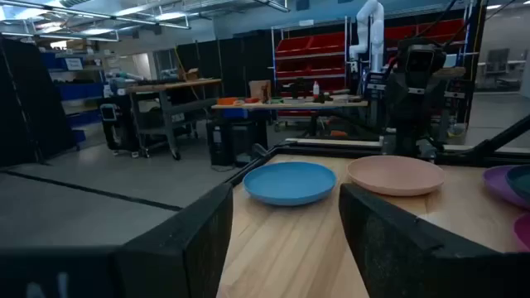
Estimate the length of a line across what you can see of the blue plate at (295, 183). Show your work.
Real span ≈ 19.1 cm
Edges: (243, 184), (334, 184)
Span in the image = 334 - 243 = 91 px
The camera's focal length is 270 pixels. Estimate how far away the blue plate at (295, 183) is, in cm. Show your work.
Depth = focal length · real span / span in the image = 270 · 19.1 / 91 = 56.7 cm
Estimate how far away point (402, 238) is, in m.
0.067
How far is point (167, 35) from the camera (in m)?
5.311
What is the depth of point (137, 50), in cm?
539.7
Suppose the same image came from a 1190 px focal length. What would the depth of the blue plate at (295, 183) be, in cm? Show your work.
Depth = focal length · real span / span in the image = 1190 · 19.1 / 91 = 249.8 cm
